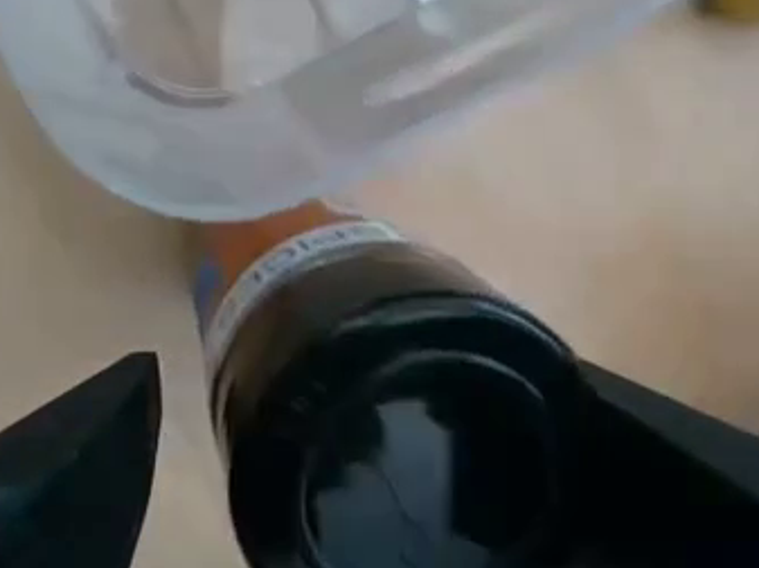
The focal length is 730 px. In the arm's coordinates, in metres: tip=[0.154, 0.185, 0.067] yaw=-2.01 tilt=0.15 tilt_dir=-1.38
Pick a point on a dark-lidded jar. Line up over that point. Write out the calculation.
Dark-lidded jar: at (393, 454)
Going straight down, the gripper lands at: (360, 385)
Gap right in the image ≈ -0.003 m
Gap up in the image ≈ 0.006 m (as if seen from straight overhead; perspective puts the point's pixel below the landing spot)
Image right, in the arm's axes = (cos(yaw), sin(yaw)) = (cos(-2.01), sin(-2.01)) = (-0.425, -0.905)
Image up, in the arm's axes = (-sin(yaw), cos(yaw)) = (0.905, -0.425)
Move = gap right · image right + gap up · image up = -0.003 · (-0.425, -0.905) + 0.006 · (0.905, -0.425) = (0.007, 0.000) m
New position = tip + move = (0.154, 0.185) + (0.007, 0.000) = (0.161, 0.185) m
Length of the move = √(0.007² + 0.000²) = 0.007 m
Lined up before the move (within 0.02 m)? 0.007 < 0.02, so yes
